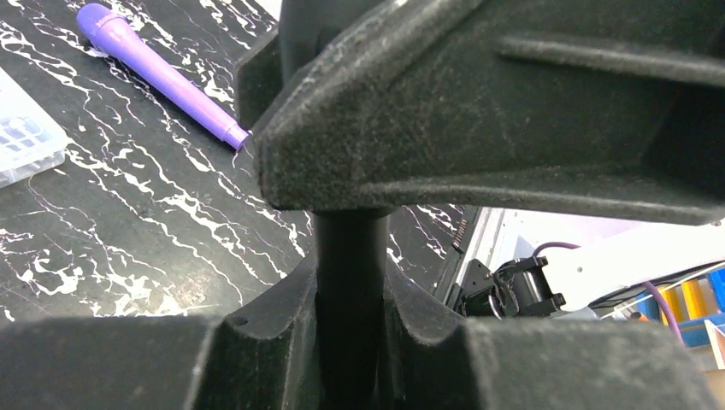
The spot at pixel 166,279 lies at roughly 0.36 m from the camera.
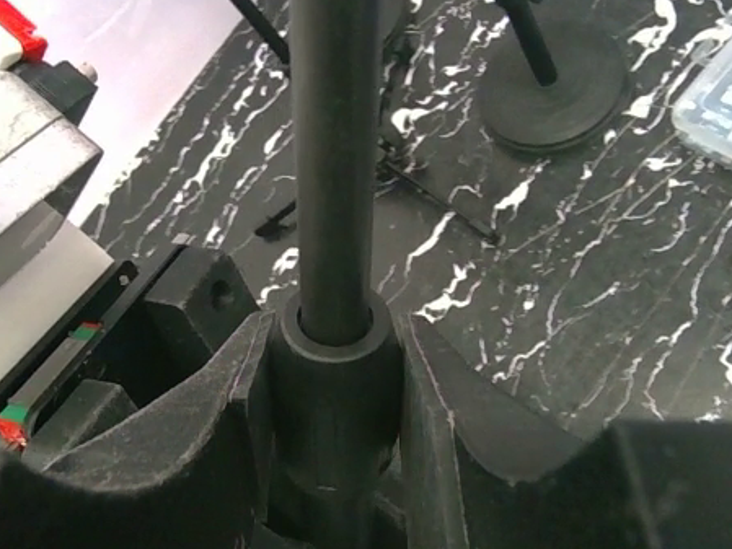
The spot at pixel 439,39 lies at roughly 0.61 m from the camera.
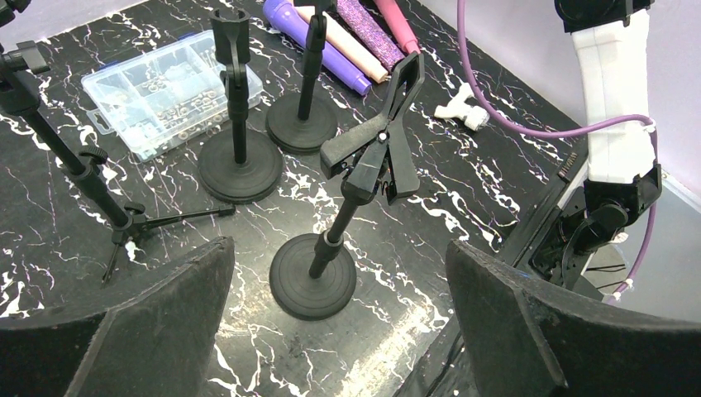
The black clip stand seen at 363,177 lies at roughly 0.17 m from the camera.
